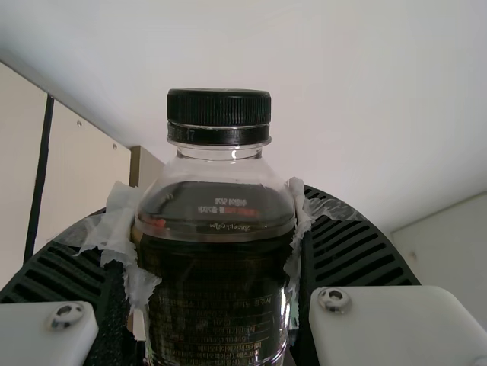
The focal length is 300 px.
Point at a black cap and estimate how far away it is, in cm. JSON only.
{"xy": [218, 117], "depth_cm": 9.4}
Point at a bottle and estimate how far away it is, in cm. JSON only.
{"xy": [196, 249], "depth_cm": 8.7}
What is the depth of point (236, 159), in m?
0.101
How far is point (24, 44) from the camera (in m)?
0.539
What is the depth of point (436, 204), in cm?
132.3
